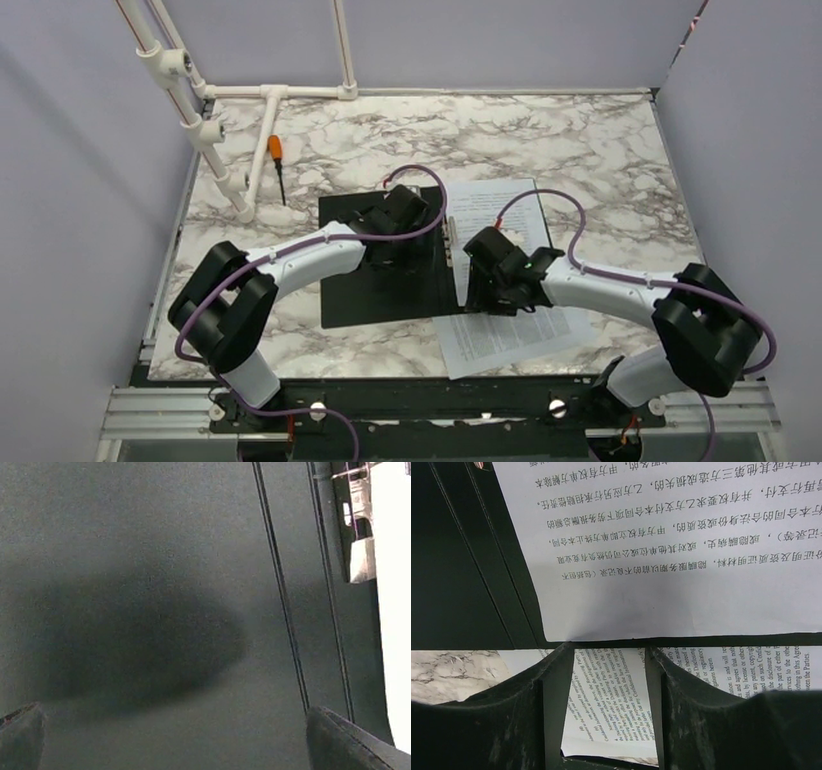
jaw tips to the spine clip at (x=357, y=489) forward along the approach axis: 6.9cm
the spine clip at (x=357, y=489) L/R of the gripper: Right
